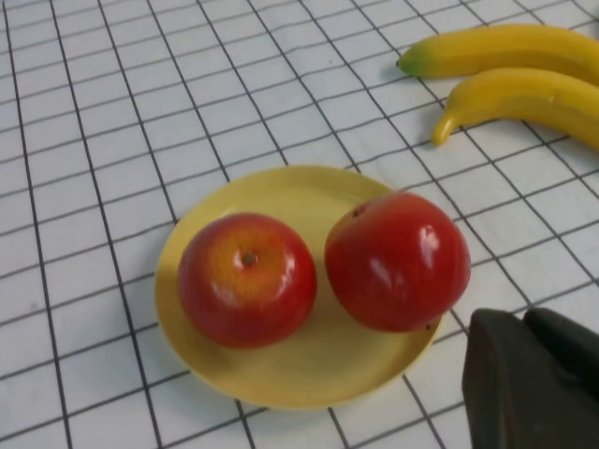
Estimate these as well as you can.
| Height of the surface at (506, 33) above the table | 3.2cm |
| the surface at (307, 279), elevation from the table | 6.2cm |
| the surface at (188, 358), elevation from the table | 1.9cm |
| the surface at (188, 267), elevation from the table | 7.0cm |
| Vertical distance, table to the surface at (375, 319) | 4.9cm |
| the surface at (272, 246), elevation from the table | 7.9cm |
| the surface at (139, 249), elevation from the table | 0.0cm |
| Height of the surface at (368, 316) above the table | 4.7cm |
